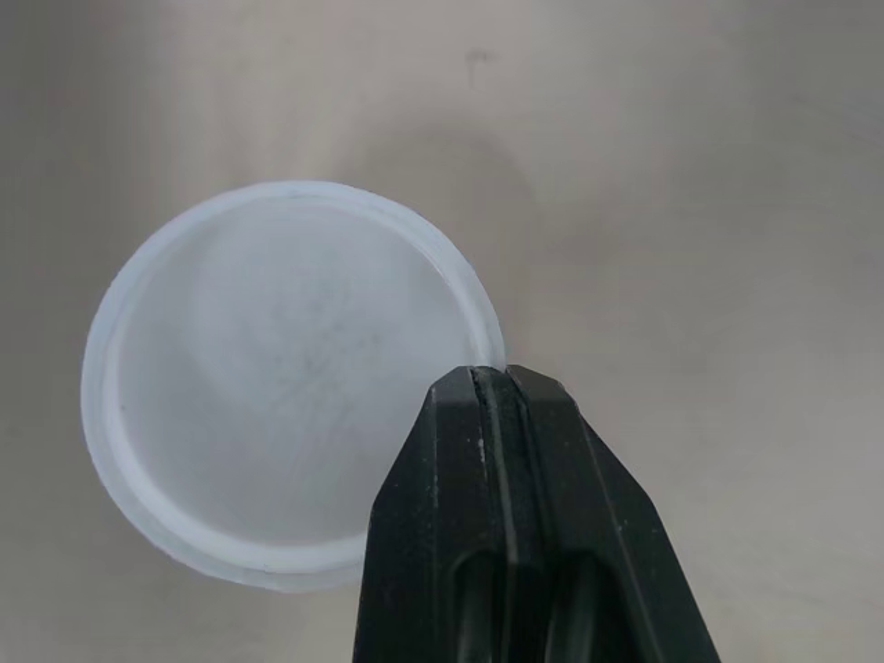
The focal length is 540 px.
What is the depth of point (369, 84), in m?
0.12
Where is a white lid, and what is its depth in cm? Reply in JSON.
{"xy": [271, 339], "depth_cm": 10.9}
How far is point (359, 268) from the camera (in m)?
0.11
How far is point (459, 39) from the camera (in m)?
0.12
